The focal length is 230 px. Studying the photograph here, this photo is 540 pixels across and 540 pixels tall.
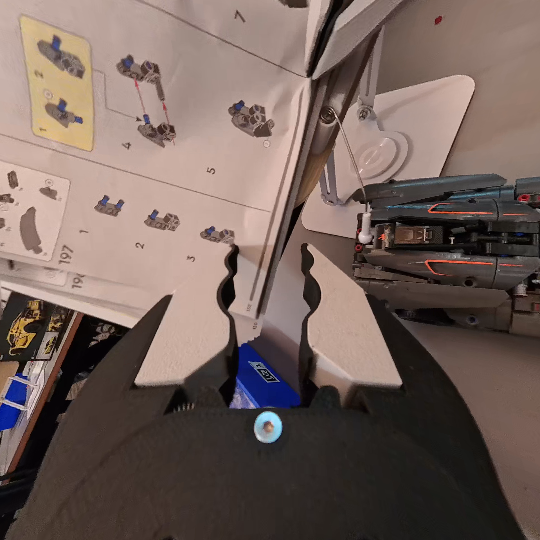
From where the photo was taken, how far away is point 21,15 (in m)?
0.121

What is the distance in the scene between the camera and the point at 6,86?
0.420 feet

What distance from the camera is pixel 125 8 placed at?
0.412ft

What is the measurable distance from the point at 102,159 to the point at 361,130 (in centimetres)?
34.5

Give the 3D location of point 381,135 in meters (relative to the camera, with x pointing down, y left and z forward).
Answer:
(-0.187, -0.155, 0.315)

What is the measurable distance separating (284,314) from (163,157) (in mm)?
255

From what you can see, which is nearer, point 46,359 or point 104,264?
point 104,264

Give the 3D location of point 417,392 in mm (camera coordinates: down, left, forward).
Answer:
(32, -38, 59)

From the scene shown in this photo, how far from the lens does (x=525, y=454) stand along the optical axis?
170 millimetres

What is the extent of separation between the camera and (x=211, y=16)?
130 millimetres

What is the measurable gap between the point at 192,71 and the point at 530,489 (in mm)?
365

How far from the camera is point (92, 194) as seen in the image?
0.478 feet

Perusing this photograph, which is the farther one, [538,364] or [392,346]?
[538,364]

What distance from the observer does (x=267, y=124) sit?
14.4 cm

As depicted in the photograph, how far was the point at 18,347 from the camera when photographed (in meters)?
1.226

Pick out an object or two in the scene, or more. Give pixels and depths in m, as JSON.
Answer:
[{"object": "dark grey lego model", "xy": [452, 248], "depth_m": 0.165}, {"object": "instruction booklet", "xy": [175, 146], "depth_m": 0.145}, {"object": "white book stand", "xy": [423, 117], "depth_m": 0.290}]

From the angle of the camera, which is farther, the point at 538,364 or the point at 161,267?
the point at 538,364

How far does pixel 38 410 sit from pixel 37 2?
6.090 ft
